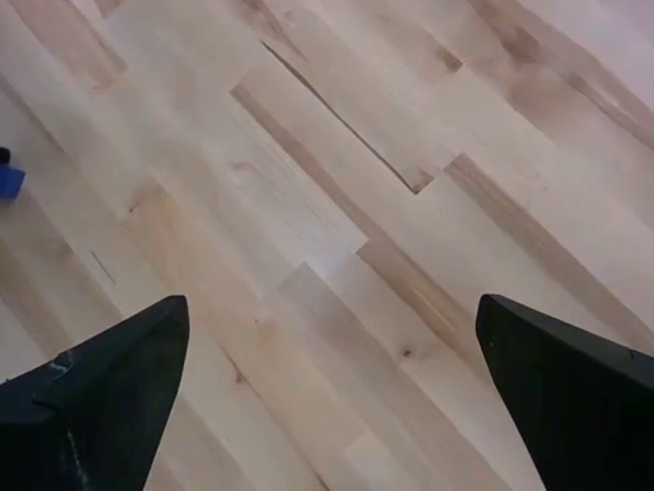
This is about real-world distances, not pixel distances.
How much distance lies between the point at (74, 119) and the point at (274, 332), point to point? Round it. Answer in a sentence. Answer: As the crow flies, the point at (74, 119) to the point at (274, 332) is 24 cm.
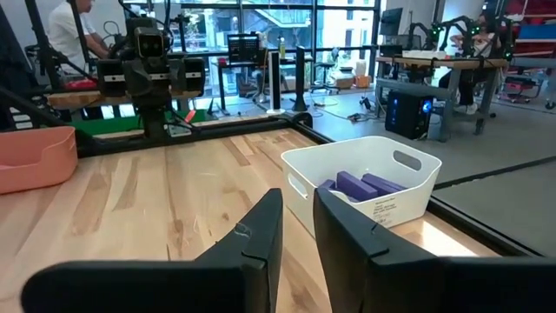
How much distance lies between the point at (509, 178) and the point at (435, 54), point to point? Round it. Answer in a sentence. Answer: As the crow flies, the point at (509, 178) to the point at (435, 54) is 147 cm.
